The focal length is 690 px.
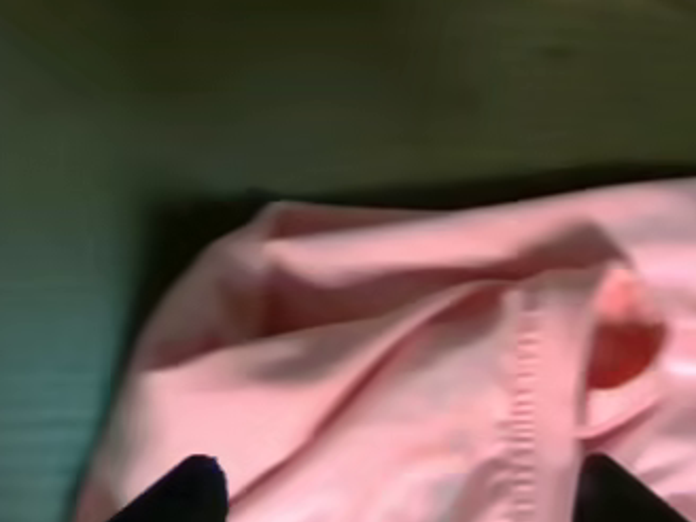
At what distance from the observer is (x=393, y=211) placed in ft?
0.76

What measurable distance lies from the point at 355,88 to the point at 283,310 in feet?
0.25

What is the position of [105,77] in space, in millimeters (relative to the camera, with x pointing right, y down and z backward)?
(-71, -54, -205)

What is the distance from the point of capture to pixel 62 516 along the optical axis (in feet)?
0.72

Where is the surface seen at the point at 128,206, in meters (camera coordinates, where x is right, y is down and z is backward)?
(-0.066, -0.016, -0.212)

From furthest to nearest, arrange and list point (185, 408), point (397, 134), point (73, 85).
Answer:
point (397, 134)
point (73, 85)
point (185, 408)

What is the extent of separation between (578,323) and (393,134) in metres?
0.09

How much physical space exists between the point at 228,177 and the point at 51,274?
5.9 centimetres

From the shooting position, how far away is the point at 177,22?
208 mm

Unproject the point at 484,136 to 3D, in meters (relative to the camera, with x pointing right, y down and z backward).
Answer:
(0.048, -0.043, -0.238)

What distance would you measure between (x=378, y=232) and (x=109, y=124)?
87 millimetres

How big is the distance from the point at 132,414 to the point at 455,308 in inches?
3.88

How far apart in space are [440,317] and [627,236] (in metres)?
0.08

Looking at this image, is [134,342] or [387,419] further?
[134,342]

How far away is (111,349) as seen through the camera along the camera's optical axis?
217 mm

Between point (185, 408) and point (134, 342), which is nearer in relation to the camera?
point (185, 408)

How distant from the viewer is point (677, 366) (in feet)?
0.84

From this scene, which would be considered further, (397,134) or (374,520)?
(397,134)

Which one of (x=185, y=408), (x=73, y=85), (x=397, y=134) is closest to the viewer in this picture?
(x=185, y=408)

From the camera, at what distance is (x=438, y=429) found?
0.20 metres

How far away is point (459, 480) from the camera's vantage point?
7.96 inches

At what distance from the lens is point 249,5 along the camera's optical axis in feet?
0.70

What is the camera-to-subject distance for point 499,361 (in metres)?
0.21
